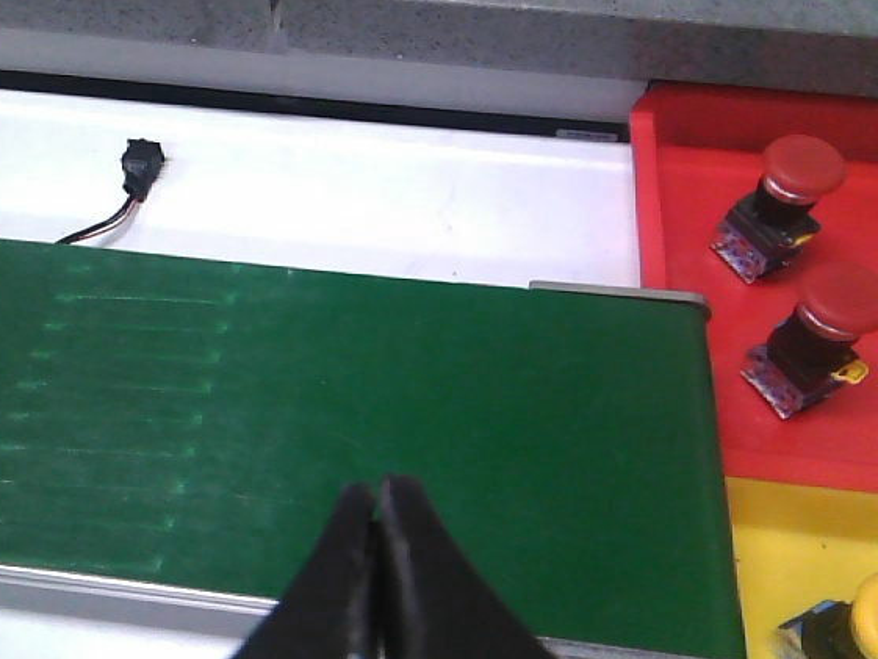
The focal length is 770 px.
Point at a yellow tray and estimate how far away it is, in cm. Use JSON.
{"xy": [806, 540], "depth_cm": 34.5}
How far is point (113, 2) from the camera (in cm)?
44.2
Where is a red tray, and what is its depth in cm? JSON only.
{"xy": [698, 136], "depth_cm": 46.9}
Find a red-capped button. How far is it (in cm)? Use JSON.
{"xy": [806, 168], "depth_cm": 36.6}
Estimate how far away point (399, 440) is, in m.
0.305
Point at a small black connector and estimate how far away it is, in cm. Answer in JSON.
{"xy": [143, 160], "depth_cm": 47.1}
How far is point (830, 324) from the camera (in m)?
0.324
